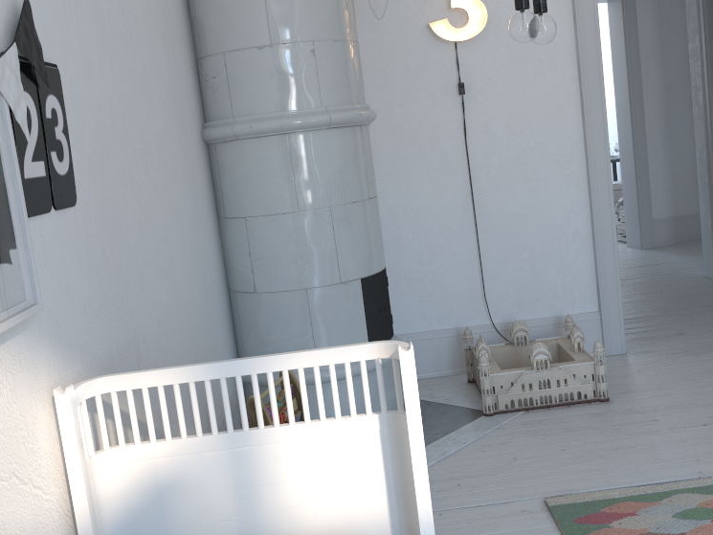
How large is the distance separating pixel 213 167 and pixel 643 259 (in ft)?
13.5

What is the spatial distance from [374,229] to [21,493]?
7.72ft

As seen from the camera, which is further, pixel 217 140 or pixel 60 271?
pixel 217 140

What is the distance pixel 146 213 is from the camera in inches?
97.7

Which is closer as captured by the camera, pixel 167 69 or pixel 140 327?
pixel 140 327

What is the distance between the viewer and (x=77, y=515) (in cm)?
160

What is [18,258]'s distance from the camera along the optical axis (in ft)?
4.84

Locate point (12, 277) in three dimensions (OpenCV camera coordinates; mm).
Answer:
(-576, 16, 1443)

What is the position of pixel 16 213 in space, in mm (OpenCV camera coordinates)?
(-589, -93, 1489)

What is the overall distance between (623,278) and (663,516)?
3.68m

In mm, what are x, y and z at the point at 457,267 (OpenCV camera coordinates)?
(497, 0, 4146)

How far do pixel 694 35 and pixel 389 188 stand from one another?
262 cm

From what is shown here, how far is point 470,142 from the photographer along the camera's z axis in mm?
4052

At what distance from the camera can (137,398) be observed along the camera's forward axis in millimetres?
2170

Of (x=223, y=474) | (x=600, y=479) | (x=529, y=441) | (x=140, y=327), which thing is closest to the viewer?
(x=223, y=474)

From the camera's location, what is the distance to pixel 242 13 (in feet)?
10.9

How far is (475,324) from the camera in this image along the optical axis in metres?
4.19

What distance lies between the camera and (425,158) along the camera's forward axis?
4062mm

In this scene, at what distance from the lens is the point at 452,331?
4.18 m

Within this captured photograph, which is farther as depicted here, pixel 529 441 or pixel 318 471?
pixel 529 441

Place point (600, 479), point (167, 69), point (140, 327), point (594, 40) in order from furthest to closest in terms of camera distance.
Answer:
1. point (594, 40)
2. point (167, 69)
3. point (600, 479)
4. point (140, 327)

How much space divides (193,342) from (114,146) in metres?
0.90

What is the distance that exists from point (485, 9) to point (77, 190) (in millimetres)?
2573
